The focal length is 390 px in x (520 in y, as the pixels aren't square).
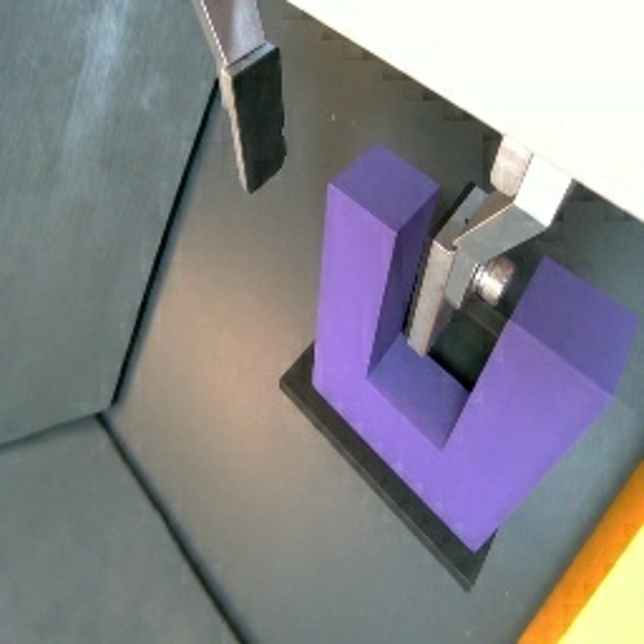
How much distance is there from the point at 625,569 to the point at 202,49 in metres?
0.317

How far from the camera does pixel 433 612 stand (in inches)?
8.55

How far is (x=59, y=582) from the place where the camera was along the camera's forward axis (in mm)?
286

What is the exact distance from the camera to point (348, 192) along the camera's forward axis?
0.460 feet

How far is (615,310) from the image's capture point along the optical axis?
120mm

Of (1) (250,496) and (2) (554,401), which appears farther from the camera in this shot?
(1) (250,496)

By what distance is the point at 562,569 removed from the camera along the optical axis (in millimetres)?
189

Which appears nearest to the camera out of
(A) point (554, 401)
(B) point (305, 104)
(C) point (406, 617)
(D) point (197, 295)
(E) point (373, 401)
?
(A) point (554, 401)

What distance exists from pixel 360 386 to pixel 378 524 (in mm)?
85

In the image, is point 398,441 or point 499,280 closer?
point 499,280

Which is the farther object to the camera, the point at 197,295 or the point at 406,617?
the point at 197,295

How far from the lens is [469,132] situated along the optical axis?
0.683 feet

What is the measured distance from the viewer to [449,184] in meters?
0.213

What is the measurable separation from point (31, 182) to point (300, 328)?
20.9 cm

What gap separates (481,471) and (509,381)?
4.0cm

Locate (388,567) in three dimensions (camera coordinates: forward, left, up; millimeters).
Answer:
(229, -43, -108)

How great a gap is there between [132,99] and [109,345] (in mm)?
146

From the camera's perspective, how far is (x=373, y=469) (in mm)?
196

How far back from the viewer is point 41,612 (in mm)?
277

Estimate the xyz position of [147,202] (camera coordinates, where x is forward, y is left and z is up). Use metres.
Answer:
(0.295, 0.127, 0.068)

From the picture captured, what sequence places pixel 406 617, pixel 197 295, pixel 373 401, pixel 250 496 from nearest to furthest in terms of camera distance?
pixel 373 401 < pixel 406 617 < pixel 250 496 < pixel 197 295

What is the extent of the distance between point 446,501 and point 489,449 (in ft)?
0.138

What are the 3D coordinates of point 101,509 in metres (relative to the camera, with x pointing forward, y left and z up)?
(0.312, 0.171, -0.113)
